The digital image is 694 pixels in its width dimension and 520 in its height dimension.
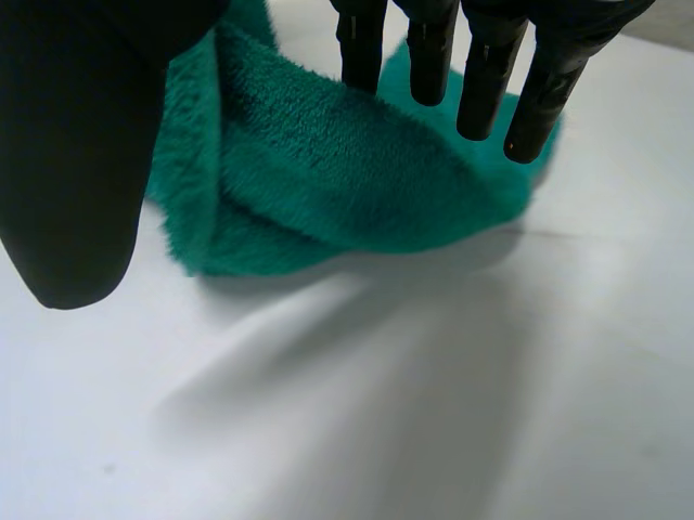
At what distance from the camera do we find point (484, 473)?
14.4cm

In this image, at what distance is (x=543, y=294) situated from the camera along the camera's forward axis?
206 mm

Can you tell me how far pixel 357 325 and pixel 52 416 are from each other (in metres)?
0.117

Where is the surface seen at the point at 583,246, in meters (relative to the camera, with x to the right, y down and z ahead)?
(0.133, -0.006, 0.235)

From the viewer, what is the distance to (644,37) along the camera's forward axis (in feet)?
1.829

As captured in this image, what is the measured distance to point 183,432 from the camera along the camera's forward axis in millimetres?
148

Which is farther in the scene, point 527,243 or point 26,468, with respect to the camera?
point 527,243

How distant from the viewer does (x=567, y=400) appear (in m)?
0.166

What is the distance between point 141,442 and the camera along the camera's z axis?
145 mm

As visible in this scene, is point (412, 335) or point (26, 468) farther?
point (412, 335)

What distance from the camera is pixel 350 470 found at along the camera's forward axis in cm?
14.2

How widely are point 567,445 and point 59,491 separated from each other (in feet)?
0.566

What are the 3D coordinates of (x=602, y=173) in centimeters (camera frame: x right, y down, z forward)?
(17.9, -5.7, 29.2)

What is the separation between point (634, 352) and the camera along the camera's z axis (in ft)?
0.607

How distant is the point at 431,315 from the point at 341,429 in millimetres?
66

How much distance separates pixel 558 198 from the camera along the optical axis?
26.6 centimetres

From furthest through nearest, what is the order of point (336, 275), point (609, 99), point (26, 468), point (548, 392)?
point (609, 99) → point (336, 275) → point (548, 392) → point (26, 468)

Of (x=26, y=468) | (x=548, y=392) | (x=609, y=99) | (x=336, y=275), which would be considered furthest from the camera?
(x=609, y=99)

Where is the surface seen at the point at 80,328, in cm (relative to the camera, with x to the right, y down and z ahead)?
(-10.7, 2.9, 17.3)

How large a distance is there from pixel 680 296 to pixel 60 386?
0.281 metres

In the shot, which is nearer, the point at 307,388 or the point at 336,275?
the point at 307,388

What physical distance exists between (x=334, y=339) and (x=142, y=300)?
8.5 centimetres
